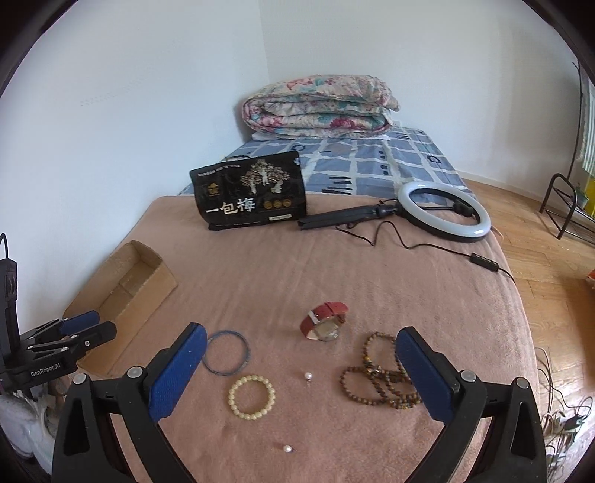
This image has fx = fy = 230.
spatial distance the surface at column 365, row 180 to the surface at column 222, row 442: 683 mm
the surface at column 294, row 73 camera depth: 1128 mm
the surface at column 334, row 379 depth: 248 mm
camera-to-surface at column 183, row 194 distance: 720 mm
lens-to-surface at column 316, row 71 distance: 1096 mm
